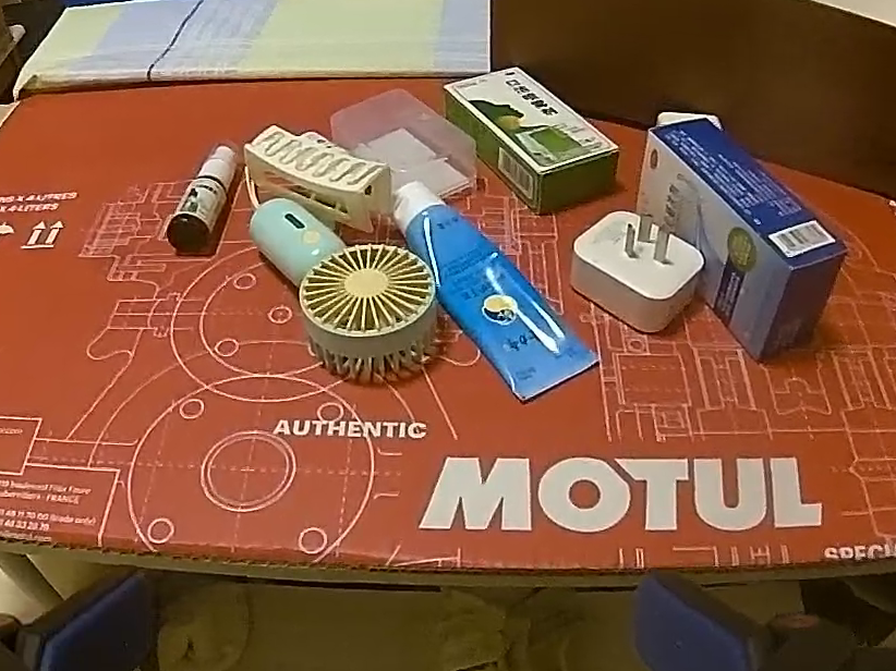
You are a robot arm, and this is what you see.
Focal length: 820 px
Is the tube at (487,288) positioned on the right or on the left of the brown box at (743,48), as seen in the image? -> left
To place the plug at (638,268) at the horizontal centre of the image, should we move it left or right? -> left
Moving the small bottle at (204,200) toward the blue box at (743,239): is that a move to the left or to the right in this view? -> right
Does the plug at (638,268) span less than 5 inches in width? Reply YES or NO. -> YES
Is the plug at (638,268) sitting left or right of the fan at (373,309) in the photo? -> right
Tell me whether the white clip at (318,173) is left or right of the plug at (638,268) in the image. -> left
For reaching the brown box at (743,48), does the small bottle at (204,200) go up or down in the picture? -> up
